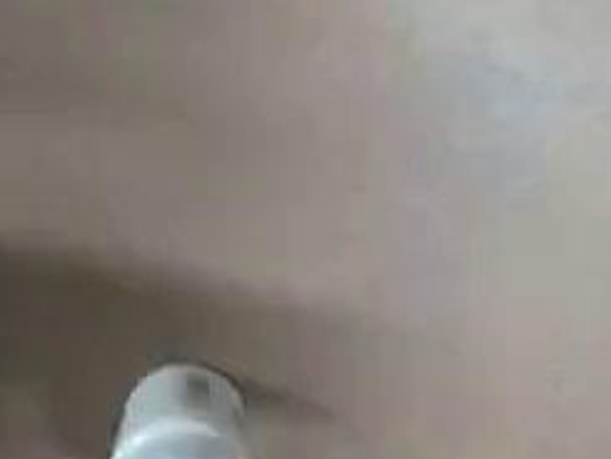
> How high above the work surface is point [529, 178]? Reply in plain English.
Its height is 0.0 centimetres.
